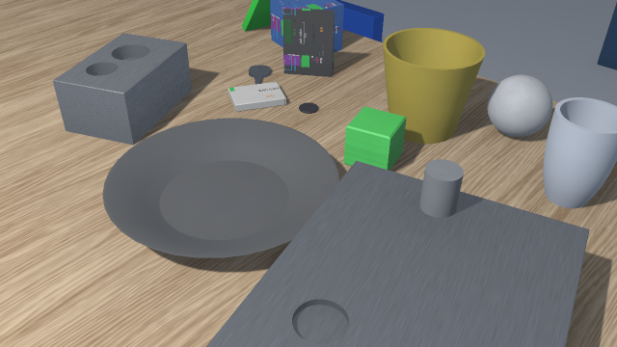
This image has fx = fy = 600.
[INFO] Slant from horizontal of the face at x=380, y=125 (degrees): 0
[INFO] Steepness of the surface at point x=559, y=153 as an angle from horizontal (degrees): 87
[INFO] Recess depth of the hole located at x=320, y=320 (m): 0.005
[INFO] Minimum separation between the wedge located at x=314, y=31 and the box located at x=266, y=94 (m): 0.035
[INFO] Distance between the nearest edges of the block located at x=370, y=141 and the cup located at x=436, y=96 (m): 0.017
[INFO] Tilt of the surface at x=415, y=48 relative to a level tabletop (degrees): 80
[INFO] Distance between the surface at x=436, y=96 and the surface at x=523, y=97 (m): 0.080
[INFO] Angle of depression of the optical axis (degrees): 36
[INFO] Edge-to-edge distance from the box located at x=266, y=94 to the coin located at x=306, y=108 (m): 0.014
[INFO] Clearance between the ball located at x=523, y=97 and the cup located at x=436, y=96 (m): 0.020
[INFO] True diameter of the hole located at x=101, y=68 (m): 0.028
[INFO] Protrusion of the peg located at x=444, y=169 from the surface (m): 0.030
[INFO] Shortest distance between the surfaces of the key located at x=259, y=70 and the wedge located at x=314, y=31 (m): 0.015
